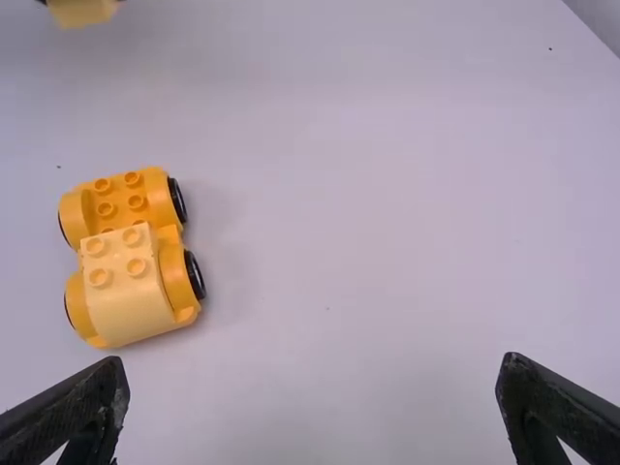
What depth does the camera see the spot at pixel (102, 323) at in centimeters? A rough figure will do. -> 17
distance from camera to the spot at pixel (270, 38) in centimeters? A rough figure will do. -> 30
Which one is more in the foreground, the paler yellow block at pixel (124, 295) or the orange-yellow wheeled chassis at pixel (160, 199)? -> paler yellow block
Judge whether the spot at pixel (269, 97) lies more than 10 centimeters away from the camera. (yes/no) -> yes
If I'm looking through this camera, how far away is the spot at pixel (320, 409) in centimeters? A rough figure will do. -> 19
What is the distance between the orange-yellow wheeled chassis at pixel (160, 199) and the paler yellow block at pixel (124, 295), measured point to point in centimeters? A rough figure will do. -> 6
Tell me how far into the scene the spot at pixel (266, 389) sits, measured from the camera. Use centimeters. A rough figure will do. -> 19
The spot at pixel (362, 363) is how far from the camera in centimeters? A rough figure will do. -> 20
